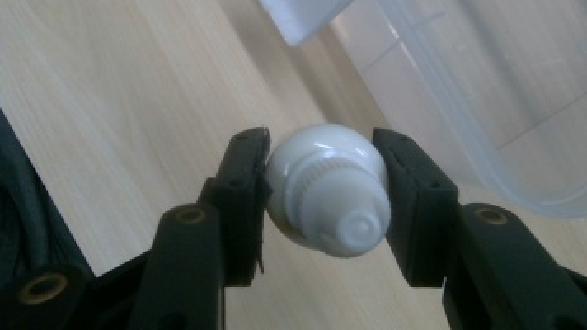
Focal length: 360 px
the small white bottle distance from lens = 7.5 centimetres
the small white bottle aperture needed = 2.6 centimetres
